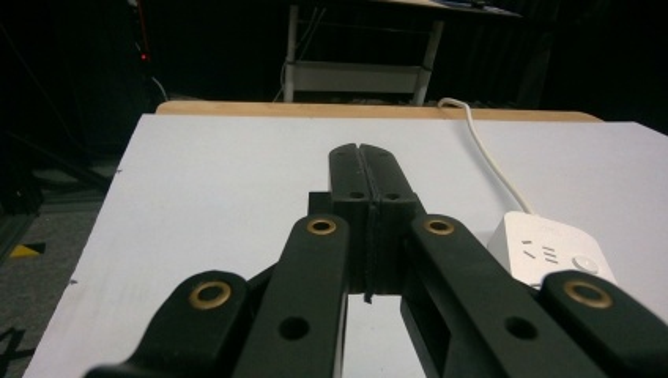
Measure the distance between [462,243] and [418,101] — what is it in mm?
2039

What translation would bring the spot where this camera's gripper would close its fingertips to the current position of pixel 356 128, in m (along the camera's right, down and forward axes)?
(0.021, -0.085, 0.355)

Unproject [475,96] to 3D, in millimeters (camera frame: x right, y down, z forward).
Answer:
(1078, -709, 2610)

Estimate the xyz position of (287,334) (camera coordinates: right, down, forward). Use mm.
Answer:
(-7, 23, 53)

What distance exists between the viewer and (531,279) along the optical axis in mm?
220

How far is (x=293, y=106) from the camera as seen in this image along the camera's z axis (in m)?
0.558

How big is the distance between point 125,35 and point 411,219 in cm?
153.2

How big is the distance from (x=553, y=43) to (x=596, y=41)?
179 mm

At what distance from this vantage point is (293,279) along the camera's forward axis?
6.2 centimetres

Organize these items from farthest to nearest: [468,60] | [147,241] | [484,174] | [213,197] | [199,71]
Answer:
1. [468,60]
2. [199,71]
3. [484,174]
4. [213,197]
5. [147,241]

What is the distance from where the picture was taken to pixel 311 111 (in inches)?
21.52

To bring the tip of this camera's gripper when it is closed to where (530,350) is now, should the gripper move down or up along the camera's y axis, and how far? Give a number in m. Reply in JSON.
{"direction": "down", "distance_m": 0.021}

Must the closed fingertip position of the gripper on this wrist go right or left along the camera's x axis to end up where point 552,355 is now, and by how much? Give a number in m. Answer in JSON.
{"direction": "right", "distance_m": 0.020}

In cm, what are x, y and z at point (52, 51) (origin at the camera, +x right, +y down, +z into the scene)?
(-97.5, -47.9, 117.6)

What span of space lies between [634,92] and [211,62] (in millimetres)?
1794

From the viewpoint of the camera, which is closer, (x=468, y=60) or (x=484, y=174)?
(x=484, y=174)

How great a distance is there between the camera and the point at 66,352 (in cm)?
18.1

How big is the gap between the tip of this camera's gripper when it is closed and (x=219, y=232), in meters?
0.189

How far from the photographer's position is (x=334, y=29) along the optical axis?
194.1cm

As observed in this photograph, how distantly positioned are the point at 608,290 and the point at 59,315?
0.257 meters

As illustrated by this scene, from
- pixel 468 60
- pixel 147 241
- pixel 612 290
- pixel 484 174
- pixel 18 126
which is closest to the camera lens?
pixel 612 290

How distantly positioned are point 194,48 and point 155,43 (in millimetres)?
182

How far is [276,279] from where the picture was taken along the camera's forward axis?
62mm

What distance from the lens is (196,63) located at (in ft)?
5.825

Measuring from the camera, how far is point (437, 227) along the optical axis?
0.080m

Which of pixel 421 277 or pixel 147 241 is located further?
pixel 147 241

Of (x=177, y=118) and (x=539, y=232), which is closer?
(x=539, y=232)
